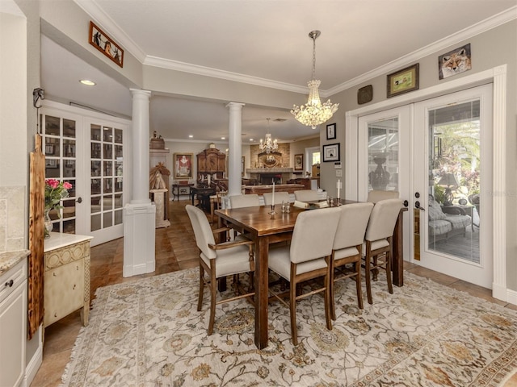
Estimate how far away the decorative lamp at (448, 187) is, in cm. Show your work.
Edge pixels: (442, 173), (452, 203)
Actual size ≈ 38.9 cm
Apparent size = sqrt((452 - 442)^2 + (203 - 173)^2) = 32 px
Focal length ≈ 240 px
Distance = focal length * actual size / apparent size = 240 * 38.9 / 32 = 291.8 cm
